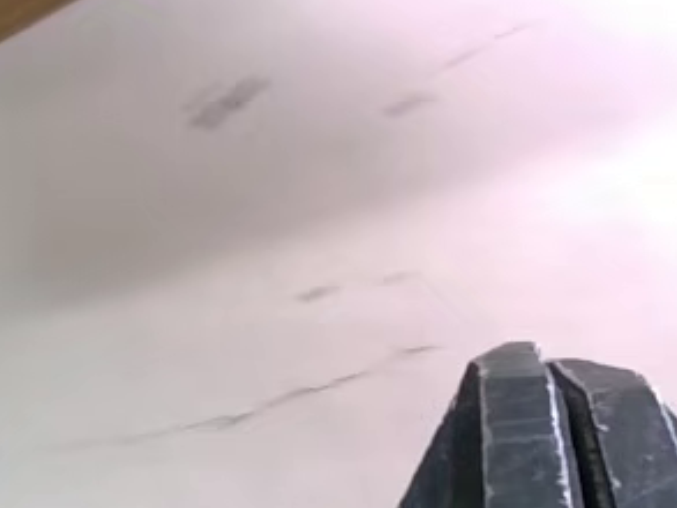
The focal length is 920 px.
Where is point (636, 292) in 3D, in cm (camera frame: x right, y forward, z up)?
(5.0, 14.8, -0.6)

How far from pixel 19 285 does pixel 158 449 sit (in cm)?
4.1

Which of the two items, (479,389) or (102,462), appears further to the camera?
(102,462)

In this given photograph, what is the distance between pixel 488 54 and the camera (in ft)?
0.610

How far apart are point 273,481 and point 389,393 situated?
0.075ft

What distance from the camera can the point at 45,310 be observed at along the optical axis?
16.1cm

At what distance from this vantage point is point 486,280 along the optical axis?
0.156 meters

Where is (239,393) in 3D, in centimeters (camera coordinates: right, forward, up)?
(-1.6, 14.8, -2.3)

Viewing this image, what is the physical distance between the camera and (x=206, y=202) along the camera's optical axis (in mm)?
171

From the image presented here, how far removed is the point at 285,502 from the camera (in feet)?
0.449

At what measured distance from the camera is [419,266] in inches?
6.27

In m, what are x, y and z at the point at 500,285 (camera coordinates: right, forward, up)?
(0.028, 0.155, -0.005)

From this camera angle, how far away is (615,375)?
0.263 feet

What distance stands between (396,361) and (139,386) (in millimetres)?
41

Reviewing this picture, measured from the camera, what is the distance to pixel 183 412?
5.80 inches

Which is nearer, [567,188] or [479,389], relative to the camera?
[479,389]

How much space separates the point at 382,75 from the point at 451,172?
0.089ft

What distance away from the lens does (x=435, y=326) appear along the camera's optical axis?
15.2 centimetres

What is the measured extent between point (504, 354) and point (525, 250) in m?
0.077

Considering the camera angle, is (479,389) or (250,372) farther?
(250,372)

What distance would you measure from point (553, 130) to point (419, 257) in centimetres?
3.8
